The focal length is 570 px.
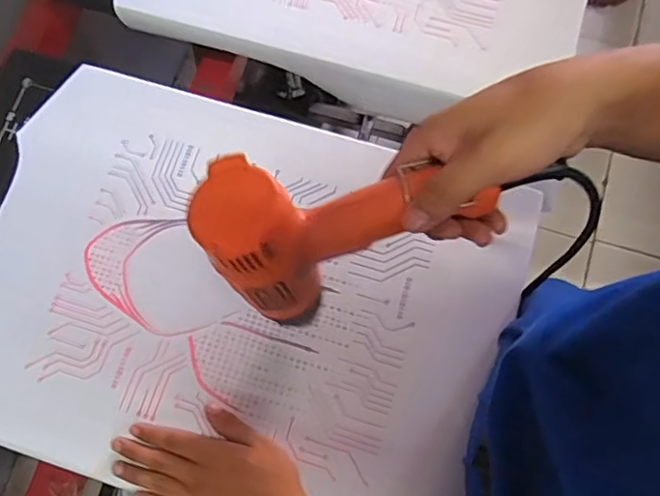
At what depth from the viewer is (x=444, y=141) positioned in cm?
34.9

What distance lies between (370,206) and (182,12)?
42.4 centimetres

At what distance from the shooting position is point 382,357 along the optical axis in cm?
54.1

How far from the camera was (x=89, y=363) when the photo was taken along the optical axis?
0.509 m

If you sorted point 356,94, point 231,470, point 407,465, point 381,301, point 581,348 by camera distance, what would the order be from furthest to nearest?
point 356,94 → point 381,301 → point 407,465 → point 231,470 → point 581,348

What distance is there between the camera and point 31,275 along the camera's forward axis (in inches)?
21.19

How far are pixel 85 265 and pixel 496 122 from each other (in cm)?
40.5

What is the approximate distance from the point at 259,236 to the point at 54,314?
30.6 centimetres

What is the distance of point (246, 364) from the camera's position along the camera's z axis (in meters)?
0.524

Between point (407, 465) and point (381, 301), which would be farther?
point (381, 301)

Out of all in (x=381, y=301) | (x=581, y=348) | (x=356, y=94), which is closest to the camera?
(x=581, y=348)

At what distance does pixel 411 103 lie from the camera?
2.178 ft

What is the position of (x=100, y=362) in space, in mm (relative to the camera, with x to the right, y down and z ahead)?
(-220, 109, 512)

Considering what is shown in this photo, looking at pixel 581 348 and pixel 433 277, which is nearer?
pixel 581 348

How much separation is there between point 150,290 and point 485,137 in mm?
349

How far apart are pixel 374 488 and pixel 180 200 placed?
13.34 inches

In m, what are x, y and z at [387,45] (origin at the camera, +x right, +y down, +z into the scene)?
(0.060, -0.219, 0.662)

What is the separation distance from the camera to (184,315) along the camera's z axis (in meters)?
0.532

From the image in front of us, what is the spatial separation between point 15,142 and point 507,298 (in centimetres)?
53.0

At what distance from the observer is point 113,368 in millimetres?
513

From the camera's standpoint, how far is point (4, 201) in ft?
1.819

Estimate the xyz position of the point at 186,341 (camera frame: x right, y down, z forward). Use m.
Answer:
(-0.137, 0.090, 0.523)
